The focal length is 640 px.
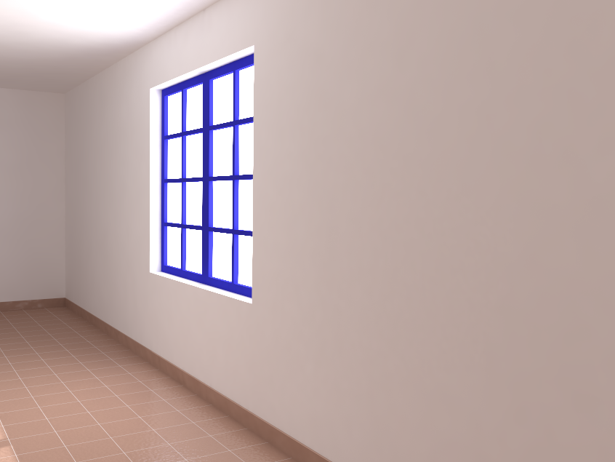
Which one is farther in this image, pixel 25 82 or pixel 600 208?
pixel 25 82

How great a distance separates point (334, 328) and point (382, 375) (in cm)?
37

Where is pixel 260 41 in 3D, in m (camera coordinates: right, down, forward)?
(-0.25, -1.02, 3.47)

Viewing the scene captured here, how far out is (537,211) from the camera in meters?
2.00

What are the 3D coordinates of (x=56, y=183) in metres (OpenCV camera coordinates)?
(-2.94, -0.55, 7.46)

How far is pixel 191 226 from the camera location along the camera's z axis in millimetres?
4563

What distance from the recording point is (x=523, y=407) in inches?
81.3

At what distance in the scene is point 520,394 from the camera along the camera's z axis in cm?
208

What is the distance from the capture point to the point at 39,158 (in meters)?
7.35

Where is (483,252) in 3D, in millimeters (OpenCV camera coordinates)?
(594, 73, 2190)

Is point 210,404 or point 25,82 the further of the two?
point 25,82

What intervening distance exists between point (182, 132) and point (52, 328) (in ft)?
9.26

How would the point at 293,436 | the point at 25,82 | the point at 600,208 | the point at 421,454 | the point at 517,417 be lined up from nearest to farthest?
the point at 600,208, the point at 517,417, the point at 421,454, the point at 293,436, the point at 25,82

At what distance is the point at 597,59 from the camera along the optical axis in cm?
183

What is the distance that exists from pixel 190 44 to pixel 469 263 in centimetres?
279

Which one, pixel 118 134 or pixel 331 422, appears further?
pixel 118 134

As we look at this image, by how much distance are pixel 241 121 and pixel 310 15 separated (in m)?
1.00

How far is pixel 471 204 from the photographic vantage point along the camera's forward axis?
223cm

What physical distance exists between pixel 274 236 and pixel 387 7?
4.33ft

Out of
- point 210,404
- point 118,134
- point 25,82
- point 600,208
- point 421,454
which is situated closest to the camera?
point 600,208

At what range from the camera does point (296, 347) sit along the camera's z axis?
3208 millimetres

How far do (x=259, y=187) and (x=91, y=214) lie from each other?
141 inches

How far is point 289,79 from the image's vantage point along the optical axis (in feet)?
10.6
